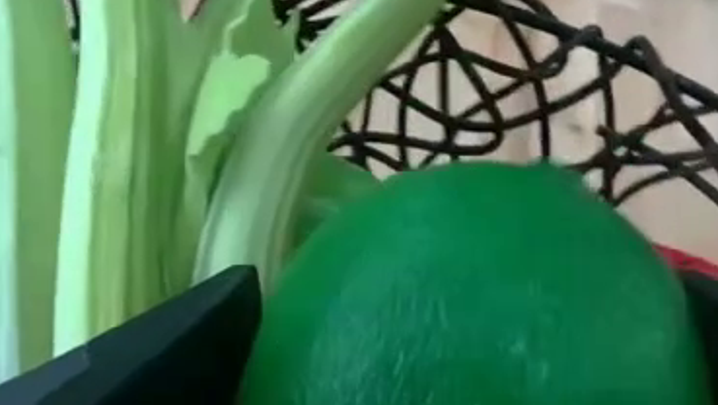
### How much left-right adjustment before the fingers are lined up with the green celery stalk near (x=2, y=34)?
79 mm left

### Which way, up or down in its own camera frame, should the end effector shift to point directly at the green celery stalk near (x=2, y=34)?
up

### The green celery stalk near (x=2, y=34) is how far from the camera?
106 mm

